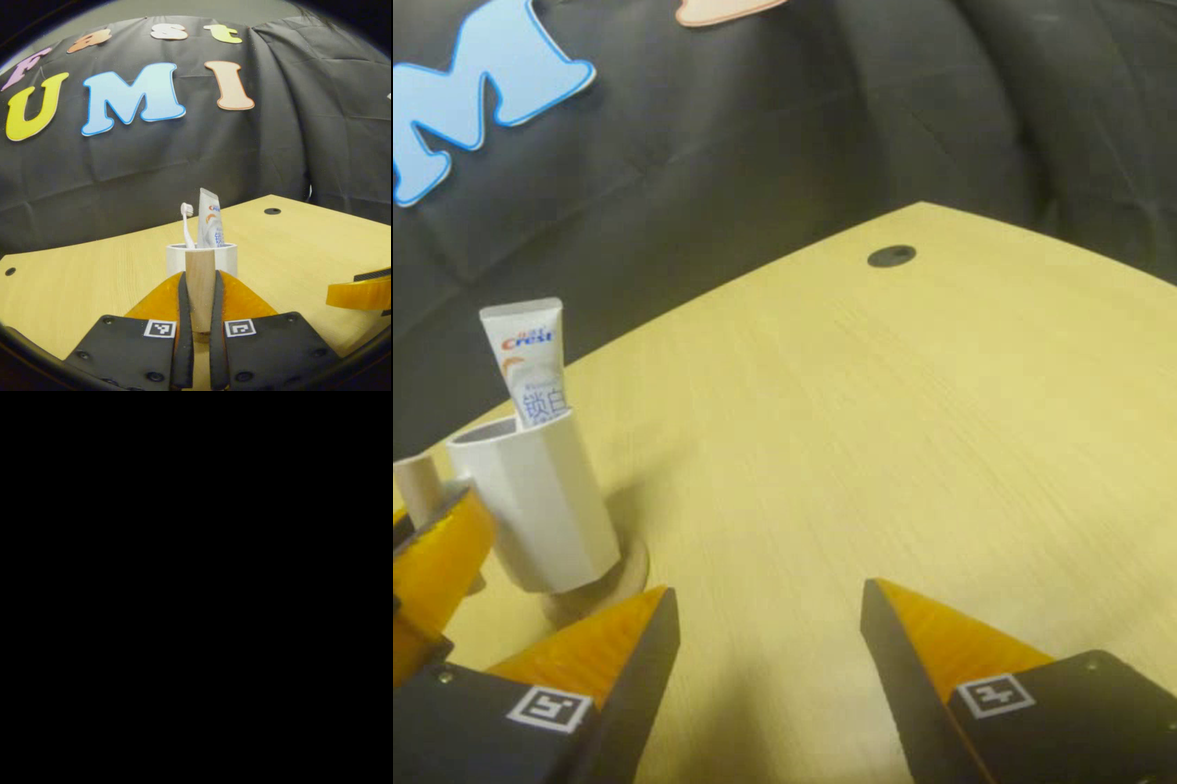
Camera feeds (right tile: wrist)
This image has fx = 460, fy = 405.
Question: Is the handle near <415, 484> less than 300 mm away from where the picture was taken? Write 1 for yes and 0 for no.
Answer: 1

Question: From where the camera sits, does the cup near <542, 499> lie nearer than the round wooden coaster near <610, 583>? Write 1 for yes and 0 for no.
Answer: 1

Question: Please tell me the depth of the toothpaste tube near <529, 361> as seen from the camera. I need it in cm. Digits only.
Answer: 21.2

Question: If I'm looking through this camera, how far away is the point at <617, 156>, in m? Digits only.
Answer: 0.471

